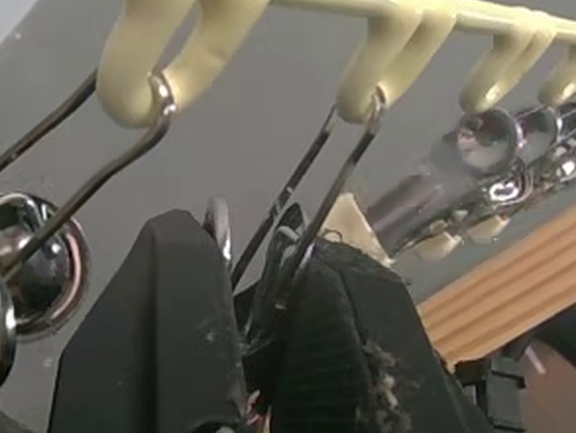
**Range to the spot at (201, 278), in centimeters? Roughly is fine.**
8 centimeters

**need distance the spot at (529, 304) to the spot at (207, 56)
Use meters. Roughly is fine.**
0.41 meters

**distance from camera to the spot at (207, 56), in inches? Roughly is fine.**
3 inches

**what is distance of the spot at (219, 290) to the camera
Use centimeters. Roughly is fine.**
8 centimeters

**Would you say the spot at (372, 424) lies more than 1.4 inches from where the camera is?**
yes

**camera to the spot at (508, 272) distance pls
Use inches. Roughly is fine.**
19 inches

